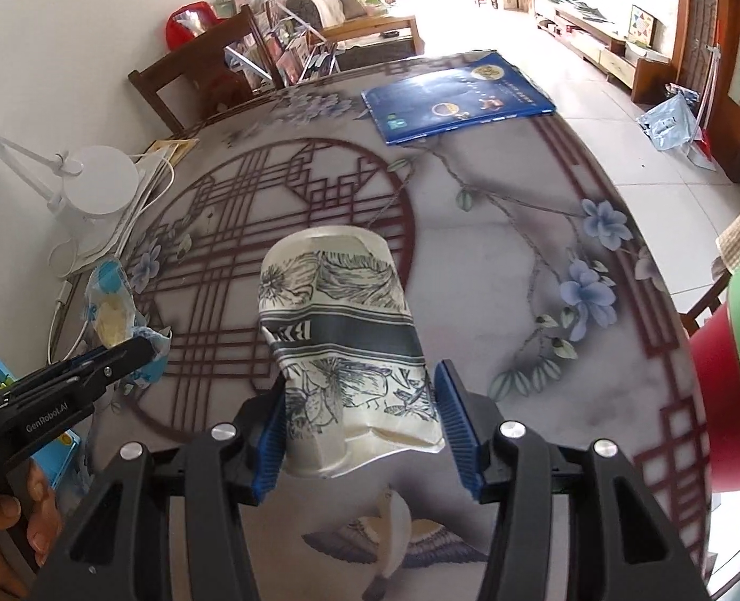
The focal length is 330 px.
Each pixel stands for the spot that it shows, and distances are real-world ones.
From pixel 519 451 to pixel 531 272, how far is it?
0.219 metres

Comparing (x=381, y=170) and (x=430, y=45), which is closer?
(x=381, y=170)

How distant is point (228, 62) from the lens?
73.3cm

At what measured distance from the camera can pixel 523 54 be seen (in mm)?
1915

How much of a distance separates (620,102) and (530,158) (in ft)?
7.229

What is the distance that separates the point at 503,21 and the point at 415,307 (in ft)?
13.365

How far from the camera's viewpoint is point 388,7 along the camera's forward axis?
2073 mm

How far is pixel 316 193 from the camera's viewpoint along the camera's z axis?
14.31 inches

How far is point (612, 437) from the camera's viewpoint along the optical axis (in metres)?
0.173

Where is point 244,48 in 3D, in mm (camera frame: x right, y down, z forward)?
(-418, -824, 786)

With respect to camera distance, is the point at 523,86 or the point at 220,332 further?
the point at 523,86

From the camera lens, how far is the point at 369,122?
0.418 meters

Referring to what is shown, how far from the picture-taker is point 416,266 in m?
0.283

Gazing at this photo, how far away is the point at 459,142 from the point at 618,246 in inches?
8.71

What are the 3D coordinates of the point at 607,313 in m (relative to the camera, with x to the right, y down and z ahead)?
(0.194, 0.013, 0.217)

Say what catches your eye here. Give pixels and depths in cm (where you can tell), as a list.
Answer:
- crushed paper cup (342, 335)
- blue booklet (456, 95): 39.6 cm
- white lamp (99, 180): 40.6 cm

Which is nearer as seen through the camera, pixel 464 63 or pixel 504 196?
pixel 504 196

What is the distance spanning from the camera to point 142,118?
0.631 metres
